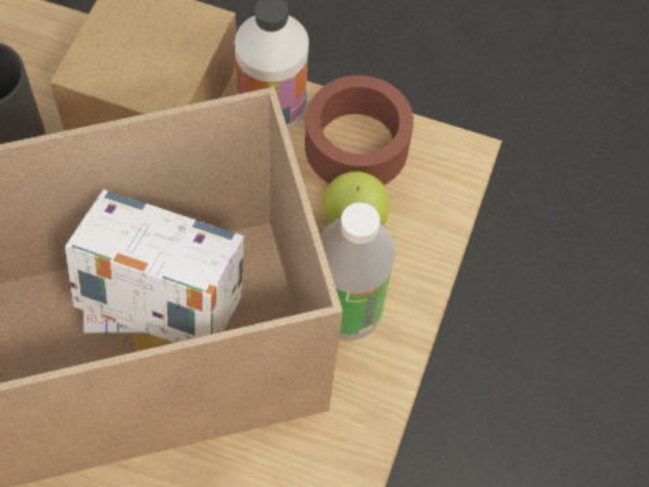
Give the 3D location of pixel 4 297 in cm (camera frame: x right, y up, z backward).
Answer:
(-29.7, -5.0, -105.4)

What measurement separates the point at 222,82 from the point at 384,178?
0.631 feet

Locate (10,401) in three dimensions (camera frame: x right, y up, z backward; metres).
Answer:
(-0.224, -0.113, -0.809)

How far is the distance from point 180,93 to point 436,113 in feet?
3.502

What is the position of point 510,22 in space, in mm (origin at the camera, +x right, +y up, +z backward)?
(348, 413, -2176)

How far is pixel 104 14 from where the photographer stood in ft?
3.628

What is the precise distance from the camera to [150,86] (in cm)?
107.0

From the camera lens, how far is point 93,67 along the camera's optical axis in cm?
107.7

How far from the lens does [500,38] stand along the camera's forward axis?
7.080 feet

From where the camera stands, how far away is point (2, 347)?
103.2cm

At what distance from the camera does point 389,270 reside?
957 mm

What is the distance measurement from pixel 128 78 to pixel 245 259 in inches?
7.97

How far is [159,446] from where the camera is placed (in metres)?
0.985

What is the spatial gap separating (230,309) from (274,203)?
0.430 feet

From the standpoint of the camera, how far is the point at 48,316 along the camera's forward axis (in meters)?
1.047

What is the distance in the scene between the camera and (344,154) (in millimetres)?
1086

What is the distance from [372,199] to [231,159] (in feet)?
0.484
